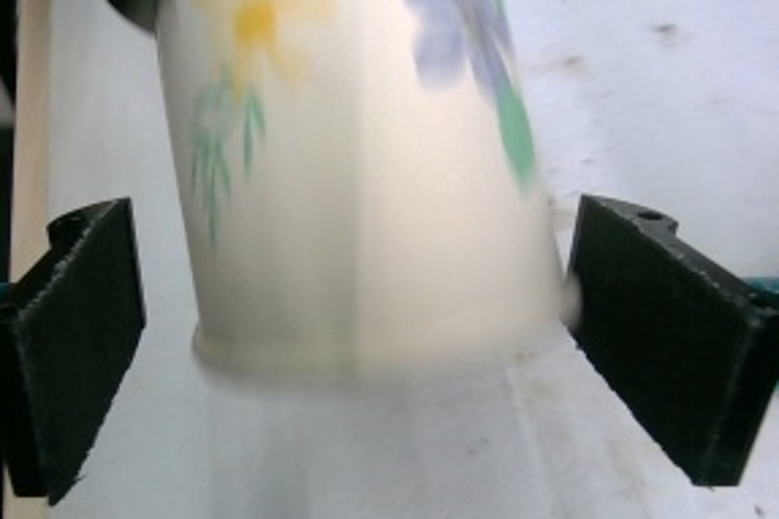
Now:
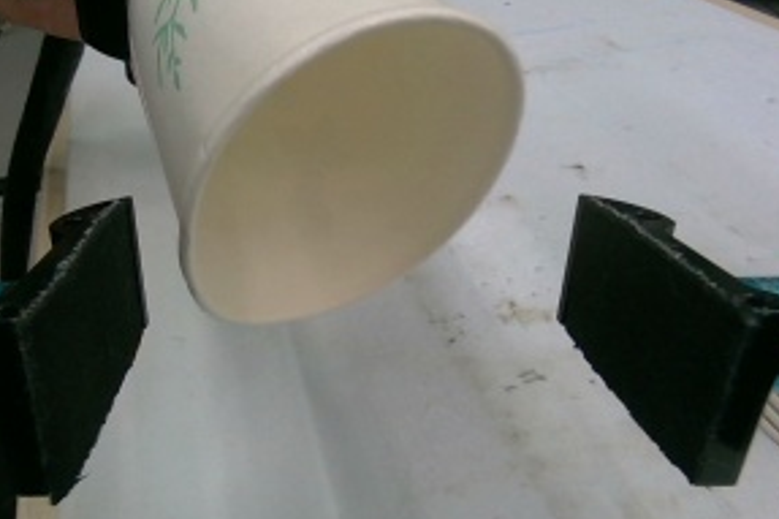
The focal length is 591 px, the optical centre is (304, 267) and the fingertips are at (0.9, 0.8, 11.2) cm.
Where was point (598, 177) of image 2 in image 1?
[685, 48]
